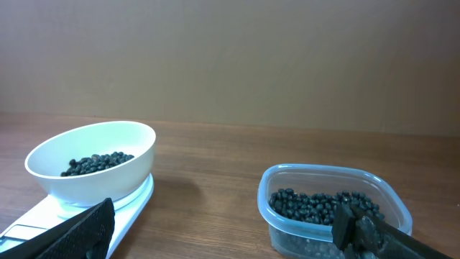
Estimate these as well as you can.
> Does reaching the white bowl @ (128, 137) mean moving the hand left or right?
left
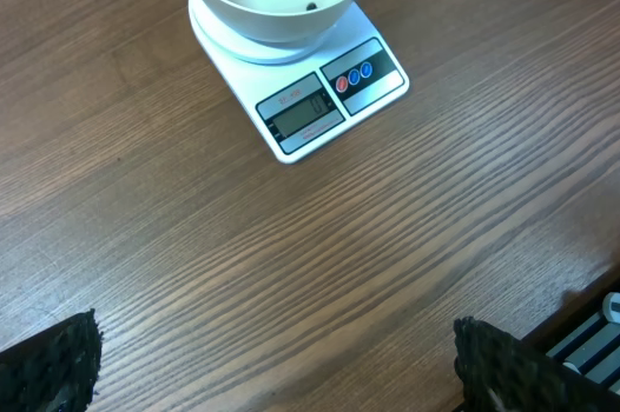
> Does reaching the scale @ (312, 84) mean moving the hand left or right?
right
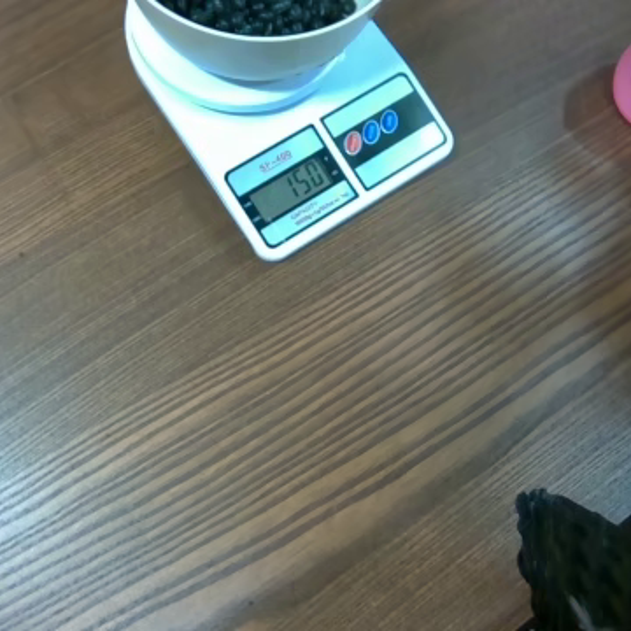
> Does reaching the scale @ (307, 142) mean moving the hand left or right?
right
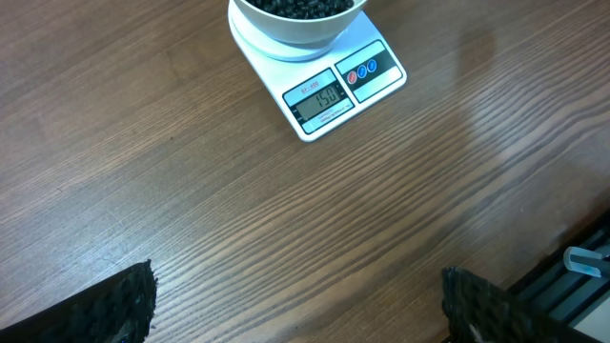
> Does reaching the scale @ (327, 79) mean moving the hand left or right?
right
